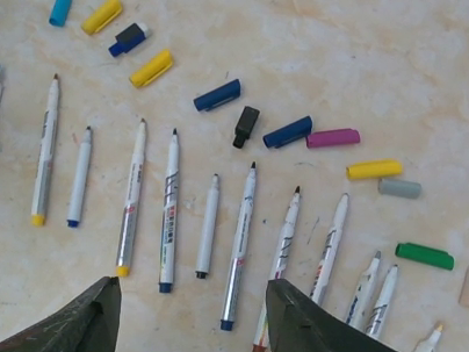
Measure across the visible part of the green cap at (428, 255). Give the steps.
Physical size ~ 4.3 cm
Opposite edges: (396, 247), (453, 262)
Size in pixels = sqrt((453 - 396)**2 + (262 - 247)**2) = 59 px
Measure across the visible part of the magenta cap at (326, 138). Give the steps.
Physical size ~ 4.2 cm
Opposite edges: (307, 140), (359, 135)
Size in pixels = sqrt((359 - 307)**2 + (140 - 135)**2) = 52 px
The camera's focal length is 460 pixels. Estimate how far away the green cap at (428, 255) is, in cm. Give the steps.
Distance = focal length * physical size / size in pixels = 460 * 4.3 / 59 = 33.5 cm
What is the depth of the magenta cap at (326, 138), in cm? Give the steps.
Distance = focal length * physical size / size in pixels = 460 * 4.2 / 52 = 37.2 cm
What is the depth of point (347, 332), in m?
0.098
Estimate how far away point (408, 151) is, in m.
0.373
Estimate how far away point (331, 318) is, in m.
0.108
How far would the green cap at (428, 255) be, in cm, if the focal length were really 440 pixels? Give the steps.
Distance = focal length * physical size / size in pixels = 440 * 4.3 / 59 = 32.1 cm
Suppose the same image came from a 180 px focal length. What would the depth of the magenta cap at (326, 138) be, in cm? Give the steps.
Distance = focal length * physical size / size in pixels = 180 * 4.2 / 52 = 14.5 cm
